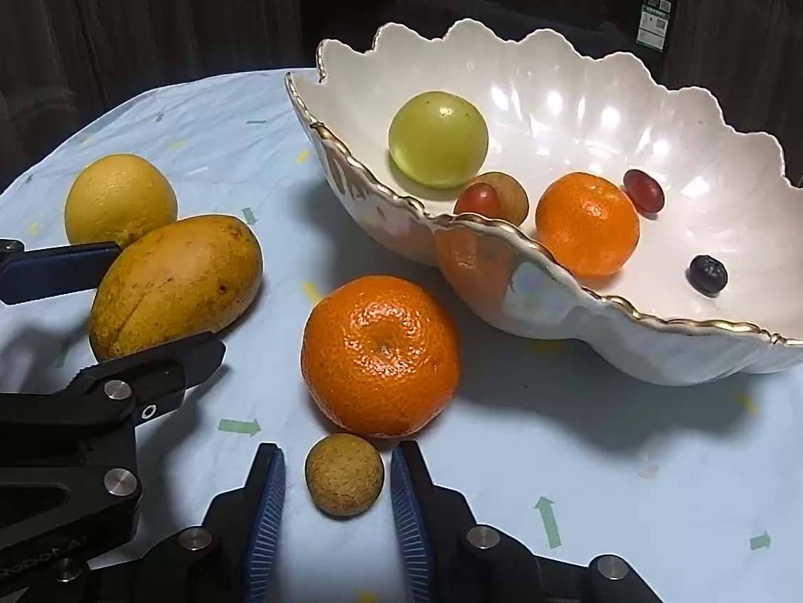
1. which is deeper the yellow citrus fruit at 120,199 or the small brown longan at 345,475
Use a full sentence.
Of the yellow citrus fruit at 120,199 and the small brown longan at 345,475, the one with the larger depth is the yellow citrus fruit.
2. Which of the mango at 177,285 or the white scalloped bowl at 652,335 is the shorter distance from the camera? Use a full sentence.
Measured from the camera, the closer of the mango at 177,285 and the white scalloped bowl at 652,335 is the white scalloped bowl.
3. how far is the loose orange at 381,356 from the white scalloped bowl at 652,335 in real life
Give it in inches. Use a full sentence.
Measured in 3D, the distance from the white scalloped bowl at 652,335 to the loose orange at 381,356 is 2.7in.
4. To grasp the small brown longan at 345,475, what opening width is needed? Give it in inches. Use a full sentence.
A gripper closing on the small brown longan at 345,475 needs an opening of about 0.8in.
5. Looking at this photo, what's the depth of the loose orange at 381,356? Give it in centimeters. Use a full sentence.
In this image, the depth of the loose orange at 381,356 is roughly 11.4cm.
